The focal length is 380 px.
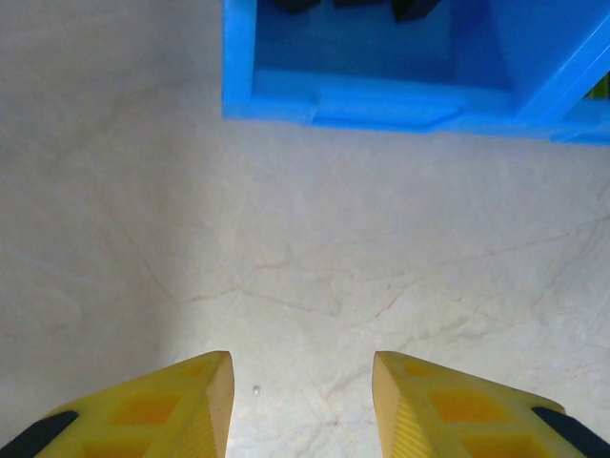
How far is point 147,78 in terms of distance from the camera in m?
0.199

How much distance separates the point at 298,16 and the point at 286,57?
2.5cm

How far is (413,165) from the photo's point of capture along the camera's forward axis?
232 mm

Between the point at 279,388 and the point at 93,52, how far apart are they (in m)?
0.211

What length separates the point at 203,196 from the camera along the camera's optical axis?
0.207 metres

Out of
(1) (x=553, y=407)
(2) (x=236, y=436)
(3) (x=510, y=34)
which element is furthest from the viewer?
(2) (x=236, y=436)

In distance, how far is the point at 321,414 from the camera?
0.737 ft

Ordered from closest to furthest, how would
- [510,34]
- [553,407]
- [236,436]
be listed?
[553,407] → [510,34] → [236,436]

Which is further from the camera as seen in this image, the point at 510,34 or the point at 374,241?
the point at 374,241

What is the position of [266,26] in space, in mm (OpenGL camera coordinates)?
(-19, 114, -208)

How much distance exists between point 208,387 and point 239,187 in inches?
5.95

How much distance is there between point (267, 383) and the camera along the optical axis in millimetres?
218

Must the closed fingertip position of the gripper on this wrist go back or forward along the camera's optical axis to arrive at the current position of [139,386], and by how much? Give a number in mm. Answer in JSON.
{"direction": "back", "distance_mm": 21}

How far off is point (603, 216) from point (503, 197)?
8.3 cm

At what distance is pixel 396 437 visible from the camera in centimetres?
7.4

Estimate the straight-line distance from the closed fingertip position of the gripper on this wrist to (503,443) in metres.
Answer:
0.047

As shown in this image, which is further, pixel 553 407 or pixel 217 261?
pixel 217 261

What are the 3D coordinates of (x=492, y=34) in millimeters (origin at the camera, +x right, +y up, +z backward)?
(102, 103, -195)

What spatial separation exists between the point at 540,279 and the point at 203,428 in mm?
261

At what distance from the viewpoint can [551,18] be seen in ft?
0.526

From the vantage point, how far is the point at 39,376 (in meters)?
0.193

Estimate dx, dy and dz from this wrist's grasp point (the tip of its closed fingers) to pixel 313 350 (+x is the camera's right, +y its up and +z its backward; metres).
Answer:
(0.007, -0.036, -0.130)

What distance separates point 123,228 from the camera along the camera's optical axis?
0.654 ft

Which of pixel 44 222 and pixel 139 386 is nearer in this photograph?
pixel 139 386

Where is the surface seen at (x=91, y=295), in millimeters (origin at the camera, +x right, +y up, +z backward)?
(-110, -34, -197)

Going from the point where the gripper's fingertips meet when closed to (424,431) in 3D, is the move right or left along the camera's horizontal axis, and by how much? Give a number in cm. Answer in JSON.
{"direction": "right", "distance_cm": 1.9}

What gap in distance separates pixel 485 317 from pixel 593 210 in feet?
0.365
